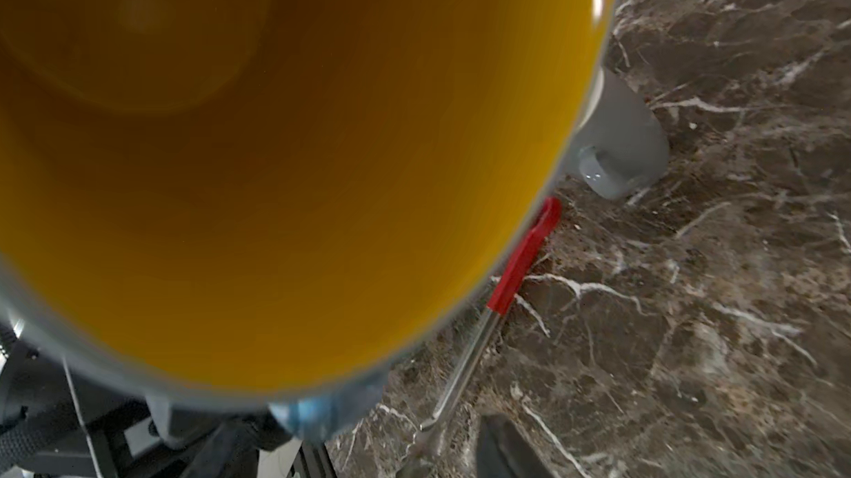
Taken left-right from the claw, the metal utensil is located 58 mm right.
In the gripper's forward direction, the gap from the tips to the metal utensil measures 237 mm.
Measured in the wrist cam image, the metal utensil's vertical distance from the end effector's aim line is 367 mm down.
